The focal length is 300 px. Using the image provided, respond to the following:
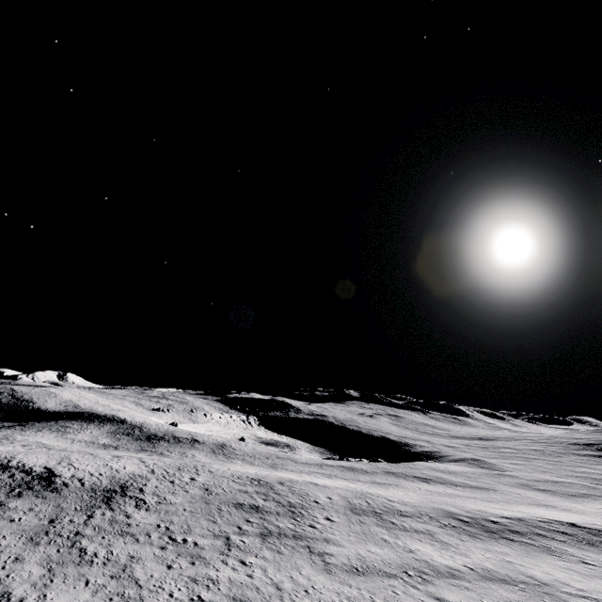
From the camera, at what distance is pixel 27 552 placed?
66.9ft

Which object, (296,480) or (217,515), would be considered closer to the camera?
(217,515)

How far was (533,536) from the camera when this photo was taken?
3136cm

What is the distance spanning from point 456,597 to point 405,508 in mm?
21392

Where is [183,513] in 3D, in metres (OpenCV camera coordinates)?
(-11.59, 20.99, 29.78)

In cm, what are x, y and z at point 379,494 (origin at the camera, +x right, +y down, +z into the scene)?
(1177, 2898, 4512)

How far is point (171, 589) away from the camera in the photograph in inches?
691

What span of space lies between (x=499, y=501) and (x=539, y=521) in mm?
18263

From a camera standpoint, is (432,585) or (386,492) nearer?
(432,585)

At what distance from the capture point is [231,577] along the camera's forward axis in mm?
19281

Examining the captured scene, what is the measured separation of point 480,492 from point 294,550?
55.8 meters

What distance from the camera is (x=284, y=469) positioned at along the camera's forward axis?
66188 millimetres

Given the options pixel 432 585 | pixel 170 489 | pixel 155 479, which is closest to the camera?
pixel 432 585

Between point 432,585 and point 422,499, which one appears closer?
point 432,585

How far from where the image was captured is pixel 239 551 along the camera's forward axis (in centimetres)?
2294

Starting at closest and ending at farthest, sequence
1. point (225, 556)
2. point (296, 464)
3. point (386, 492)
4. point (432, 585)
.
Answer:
point (432, 585), point (225, 556), point (386, 492), point (296, 464)

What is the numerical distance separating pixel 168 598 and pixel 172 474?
1100 inches

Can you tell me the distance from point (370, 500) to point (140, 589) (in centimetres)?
3058

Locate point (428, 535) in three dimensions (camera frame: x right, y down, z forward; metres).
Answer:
(12.56, 23.12, 29.66)

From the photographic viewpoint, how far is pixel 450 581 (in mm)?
20578

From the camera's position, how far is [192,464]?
172ft

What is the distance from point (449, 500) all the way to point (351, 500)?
723 inches

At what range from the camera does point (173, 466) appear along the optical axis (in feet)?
153
